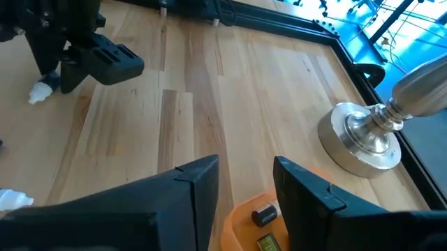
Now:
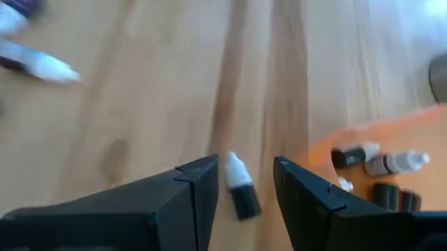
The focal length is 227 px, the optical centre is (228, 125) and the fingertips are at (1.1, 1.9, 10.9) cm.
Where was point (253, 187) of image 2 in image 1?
out of view
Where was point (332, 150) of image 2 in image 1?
[251, 213]
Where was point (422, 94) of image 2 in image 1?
[316, 149]
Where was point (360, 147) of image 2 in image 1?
[271, 205]
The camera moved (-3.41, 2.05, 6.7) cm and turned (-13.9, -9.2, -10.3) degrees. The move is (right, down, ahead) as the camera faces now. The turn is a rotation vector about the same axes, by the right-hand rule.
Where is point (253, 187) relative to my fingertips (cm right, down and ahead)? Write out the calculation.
In image 1: out of view, so can't triangulate
Depth ≈ 17.0 cm
Right of the camera = (x − centre x) × depth ÷ focal length = (253 − 228) × 17.0 ÷ 227 = 1.9 cm
Down from the camera = (y − centre y) × depth ÷ focal length = (187 − 125) × 17.0 ÷ 227 = 4.6 cm
Offset = (right, down, depth) − fingertips = (1.9, 4.6, 17.0) − (1.1, 1.9, 10.9) = (0.8, 2.7, 6.1) cm
Between the fingers? no
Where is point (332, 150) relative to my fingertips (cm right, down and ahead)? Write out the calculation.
In image 1: (251, 213)
Lens distortion: small
Corrected for the turn = (251, 213) rotated by (13.9, 9.2, 10.3) degrees = (275, 161)
Disparity in x = 275 − 332 = -57 px
Pixels from centre = 275 − 228 = 47 px
Depth = (focal length × move right − pixels from centre × move ahead) ÷ disparity = (227 × (-3.41) − 47 × 6.7) ÷ (-57) = (-774.07 − 314.9) ÷ (-57) = -1088.97 ÷ (-57) = 19.1 cm
Right of the camera = (x − centre x) × depth ÷ focal length = (332 − 228) × 19.1 ÷ 227 = 8.8 cm
Down from the camera = (y − centre y) × depth ÷ focal length = (150 − 125) × 19.1 ÷ 227 = 2.1 cm
Offset = (right, down, depth) − fingertips = (8.8, 2.1, 19.1) − (1.1, 1.9, 10.9) = (7.7, 0.2, 8.2) cm
Between the fingers? no
